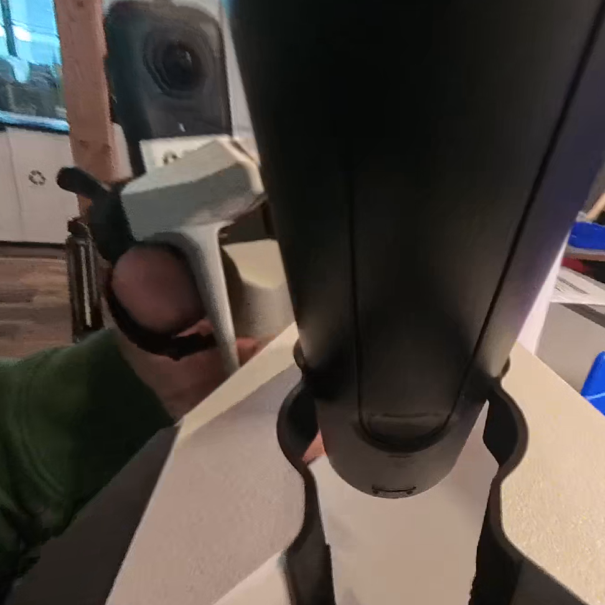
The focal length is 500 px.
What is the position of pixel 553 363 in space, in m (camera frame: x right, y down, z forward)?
(0.261, 0.064, 0.472)

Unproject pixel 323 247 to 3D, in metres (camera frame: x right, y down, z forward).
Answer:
(0.004, -0.007, 0.070)

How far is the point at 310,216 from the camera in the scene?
67 mm

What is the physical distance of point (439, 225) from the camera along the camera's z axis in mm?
63

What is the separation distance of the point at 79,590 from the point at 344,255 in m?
0.056

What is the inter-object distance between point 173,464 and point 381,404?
3.9cm

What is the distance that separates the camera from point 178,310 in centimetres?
17.0

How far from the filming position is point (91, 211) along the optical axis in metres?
0.180

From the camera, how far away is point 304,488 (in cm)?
7.9

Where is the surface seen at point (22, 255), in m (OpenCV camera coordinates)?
(-1.687, -0.239, 3.705)

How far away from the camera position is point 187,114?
0.245 meters

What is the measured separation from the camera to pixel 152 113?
0.786ft

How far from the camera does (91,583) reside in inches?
2.70

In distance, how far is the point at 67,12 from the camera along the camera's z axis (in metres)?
2.727
